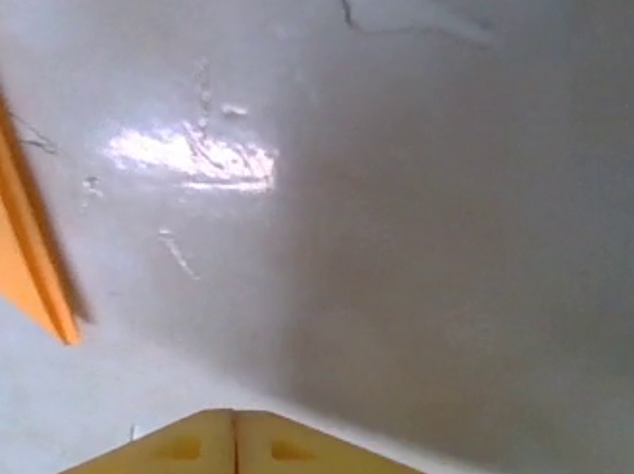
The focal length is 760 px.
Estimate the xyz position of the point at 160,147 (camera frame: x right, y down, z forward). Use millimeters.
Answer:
(-19, -11, 88)

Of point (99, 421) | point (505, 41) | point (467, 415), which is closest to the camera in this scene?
point (505, 41)

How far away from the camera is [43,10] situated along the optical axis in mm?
83

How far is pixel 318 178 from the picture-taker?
0.084m

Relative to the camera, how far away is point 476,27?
2.79 inches

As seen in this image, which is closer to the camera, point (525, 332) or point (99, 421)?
point (525, 332)

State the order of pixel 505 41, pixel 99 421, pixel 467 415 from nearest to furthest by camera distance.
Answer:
1. pixel 505 41
2. pixel 467 415
3. pixel 99 421

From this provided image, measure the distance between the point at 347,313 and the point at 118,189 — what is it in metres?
0.032

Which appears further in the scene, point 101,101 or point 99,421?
point 99,421

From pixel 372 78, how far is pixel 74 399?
2.87 inches

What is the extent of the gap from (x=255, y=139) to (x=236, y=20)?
14mm

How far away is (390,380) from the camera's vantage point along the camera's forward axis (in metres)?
0.096

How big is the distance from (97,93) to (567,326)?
59 mm

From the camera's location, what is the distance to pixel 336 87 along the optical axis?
0.078m

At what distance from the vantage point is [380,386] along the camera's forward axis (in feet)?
0.317

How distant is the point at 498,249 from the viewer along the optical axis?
0.082 metres

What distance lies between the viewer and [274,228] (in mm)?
89

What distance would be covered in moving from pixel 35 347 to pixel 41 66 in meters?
0.047

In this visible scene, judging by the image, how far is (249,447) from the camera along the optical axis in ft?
0.268

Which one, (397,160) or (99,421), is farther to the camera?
(99,421)

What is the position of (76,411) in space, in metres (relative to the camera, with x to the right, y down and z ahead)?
(-0.038, 0.028, 0.119)

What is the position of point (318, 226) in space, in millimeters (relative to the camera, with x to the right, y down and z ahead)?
(0, -1, 87)
